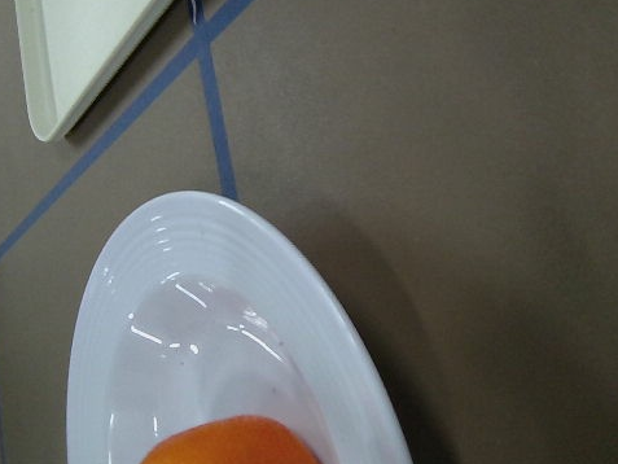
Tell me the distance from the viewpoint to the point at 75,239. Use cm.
Maybe 38.7 cm.

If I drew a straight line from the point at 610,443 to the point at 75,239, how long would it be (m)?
I get 0.336 m.

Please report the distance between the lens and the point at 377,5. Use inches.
Its depth is about 7.4 in.

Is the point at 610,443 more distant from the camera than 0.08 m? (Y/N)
Y

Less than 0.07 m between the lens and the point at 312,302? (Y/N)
N

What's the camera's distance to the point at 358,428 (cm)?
Roughly 15.0 cm from the viewpoint.

